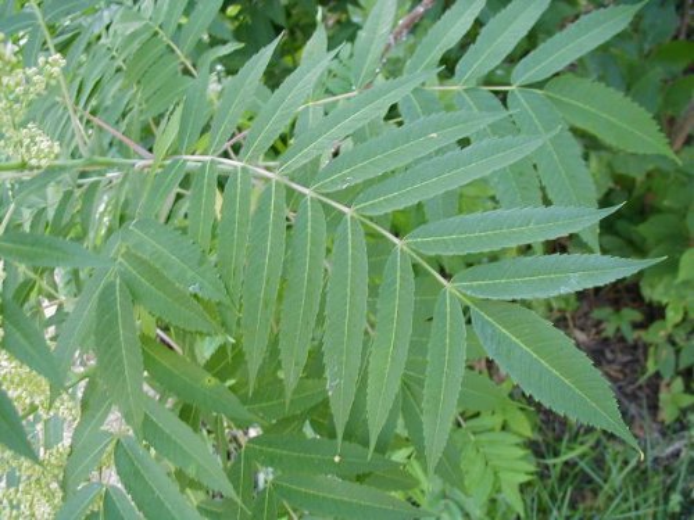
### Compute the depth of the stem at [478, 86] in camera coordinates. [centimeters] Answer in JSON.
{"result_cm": 67.6}

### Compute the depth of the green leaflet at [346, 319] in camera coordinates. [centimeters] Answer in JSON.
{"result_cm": 54.4}

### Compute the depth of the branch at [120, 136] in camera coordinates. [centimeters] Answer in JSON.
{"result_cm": 66.4}

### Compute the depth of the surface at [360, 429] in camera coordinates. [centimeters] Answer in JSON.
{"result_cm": 62.6}

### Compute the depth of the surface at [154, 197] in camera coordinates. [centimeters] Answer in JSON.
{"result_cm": 57.7}

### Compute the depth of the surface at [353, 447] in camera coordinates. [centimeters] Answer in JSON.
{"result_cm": 60.8}

